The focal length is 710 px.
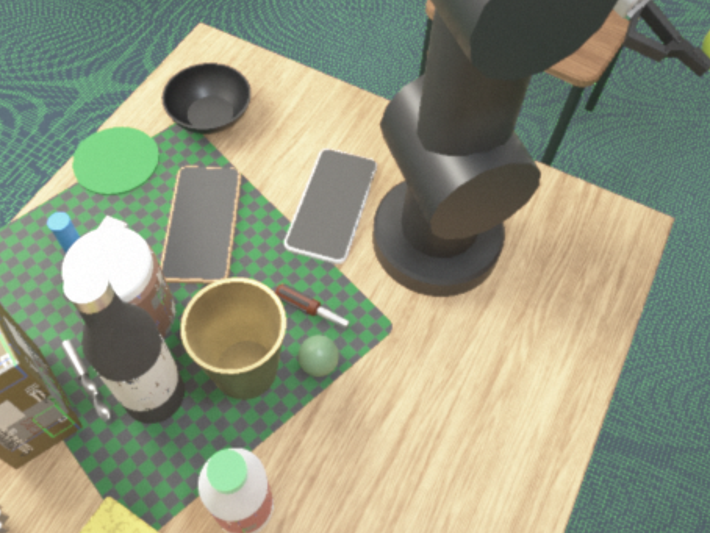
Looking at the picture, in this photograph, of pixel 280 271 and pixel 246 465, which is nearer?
pixel 246 465

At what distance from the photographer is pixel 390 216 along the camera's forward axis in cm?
76.7

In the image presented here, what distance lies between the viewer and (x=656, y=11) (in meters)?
0.68

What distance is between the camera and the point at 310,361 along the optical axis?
68.3 cm

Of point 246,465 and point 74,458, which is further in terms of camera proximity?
point 74,458

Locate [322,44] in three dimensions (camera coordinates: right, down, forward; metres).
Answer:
(-0.103, -0.705, 2.214)

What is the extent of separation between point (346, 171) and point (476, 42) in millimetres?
396

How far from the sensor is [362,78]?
2147mm

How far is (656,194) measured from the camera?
196.8cm

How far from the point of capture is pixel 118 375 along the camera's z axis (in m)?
0.57

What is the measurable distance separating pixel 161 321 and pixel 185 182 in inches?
7.51

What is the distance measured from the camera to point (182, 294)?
29.57 inches

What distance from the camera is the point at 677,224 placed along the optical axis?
192.2cm

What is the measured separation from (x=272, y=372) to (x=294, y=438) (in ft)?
0.23

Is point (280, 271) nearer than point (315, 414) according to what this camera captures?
No

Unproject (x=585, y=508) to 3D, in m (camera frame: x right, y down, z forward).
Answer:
(0.492, 0.517, 1.555)

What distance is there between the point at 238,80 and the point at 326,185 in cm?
18.3
